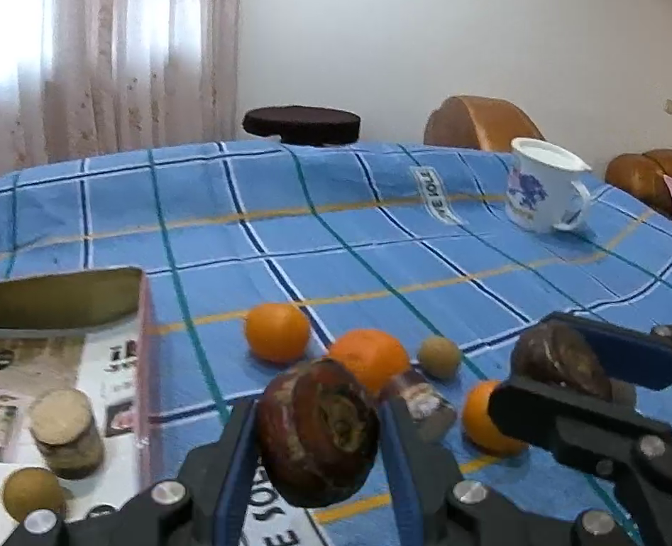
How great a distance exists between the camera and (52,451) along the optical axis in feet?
0.482

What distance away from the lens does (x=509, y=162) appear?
0.587m

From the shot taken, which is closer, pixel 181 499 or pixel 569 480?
pixel 181 499

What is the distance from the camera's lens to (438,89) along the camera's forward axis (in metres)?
2.374

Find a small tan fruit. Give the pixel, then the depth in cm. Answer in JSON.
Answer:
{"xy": [32, 493], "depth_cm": 12.6}

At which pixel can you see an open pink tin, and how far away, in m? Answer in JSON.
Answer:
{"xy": [50, 283], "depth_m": 0.231}

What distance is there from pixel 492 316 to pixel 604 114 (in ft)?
9.015

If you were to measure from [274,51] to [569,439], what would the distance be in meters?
2.665

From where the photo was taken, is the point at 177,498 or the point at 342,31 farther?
the point at 342,31

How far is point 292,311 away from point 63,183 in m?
0.303

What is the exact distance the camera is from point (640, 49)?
2.037 metres

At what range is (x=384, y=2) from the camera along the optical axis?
2166 millimetres

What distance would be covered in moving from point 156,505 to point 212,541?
13 millimetres

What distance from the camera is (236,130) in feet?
8.072

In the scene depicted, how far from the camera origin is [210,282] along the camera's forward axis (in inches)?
12.70

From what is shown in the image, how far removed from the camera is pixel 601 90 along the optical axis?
2210 mm

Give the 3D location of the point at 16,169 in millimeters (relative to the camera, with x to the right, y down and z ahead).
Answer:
(-911, -317, 978)

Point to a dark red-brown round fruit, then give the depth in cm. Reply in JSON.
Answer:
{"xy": [318, 456], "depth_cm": 9.6}

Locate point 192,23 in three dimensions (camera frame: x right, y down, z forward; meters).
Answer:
(-0.684, -1.237, 1.793)

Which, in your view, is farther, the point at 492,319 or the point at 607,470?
the point at 492,319
